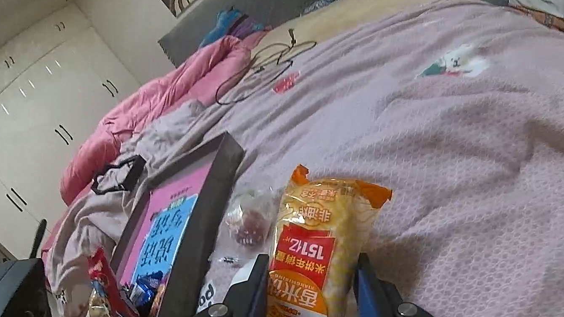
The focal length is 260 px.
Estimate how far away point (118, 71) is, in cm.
208.7
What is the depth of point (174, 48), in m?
1.90
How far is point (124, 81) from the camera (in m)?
2.15
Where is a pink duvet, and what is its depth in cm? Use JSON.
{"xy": [219, 64], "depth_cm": 85.6}
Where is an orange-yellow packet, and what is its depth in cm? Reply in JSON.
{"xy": [324, 222], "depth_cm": 10.8}
